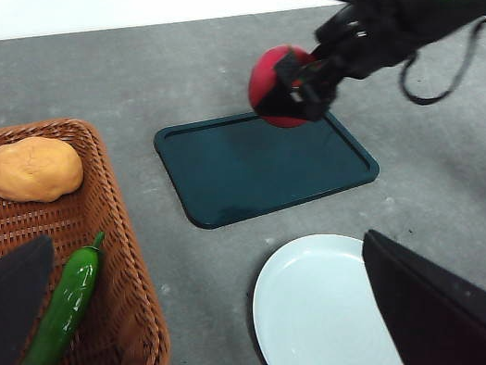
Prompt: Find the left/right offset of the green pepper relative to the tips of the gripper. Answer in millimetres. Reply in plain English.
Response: My estimate is 115 mm to the left.

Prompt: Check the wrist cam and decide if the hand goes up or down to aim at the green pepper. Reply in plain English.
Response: Go down.

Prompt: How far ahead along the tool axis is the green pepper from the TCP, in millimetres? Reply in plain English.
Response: Around 171 mm to go.

